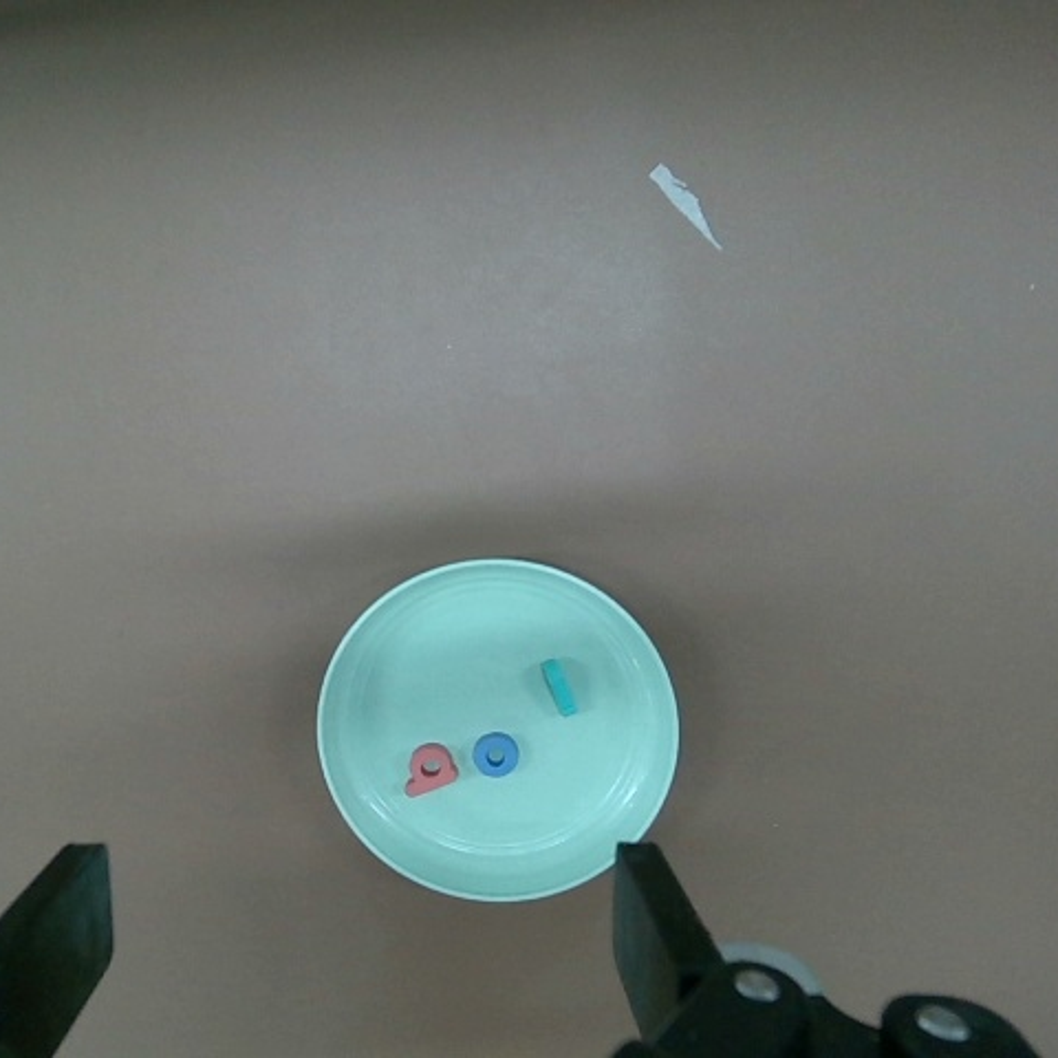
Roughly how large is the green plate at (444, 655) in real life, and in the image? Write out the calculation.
Physical span: about 19.7 cm
Edge pixels: (318, 730), (677, 730)
Apparent span = 677 - 318 = 359 px
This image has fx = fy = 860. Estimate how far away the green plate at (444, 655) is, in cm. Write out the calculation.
Distance from the camera = focal length * physical span / apparent span = 860 * 19.7 / 359 = 47.2 cm
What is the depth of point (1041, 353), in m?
0.439
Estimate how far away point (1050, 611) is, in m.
0.459
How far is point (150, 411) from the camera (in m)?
0.483
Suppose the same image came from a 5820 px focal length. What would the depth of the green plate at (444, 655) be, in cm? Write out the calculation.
Distance from the camera = focal length * physical span / apparent span = 5820 * 19.7 / 359 = 319.4 cm
